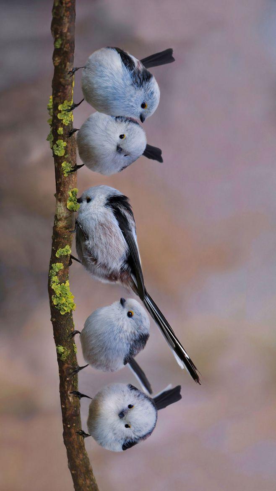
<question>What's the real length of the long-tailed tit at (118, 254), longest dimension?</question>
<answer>0.137 metres</answer>
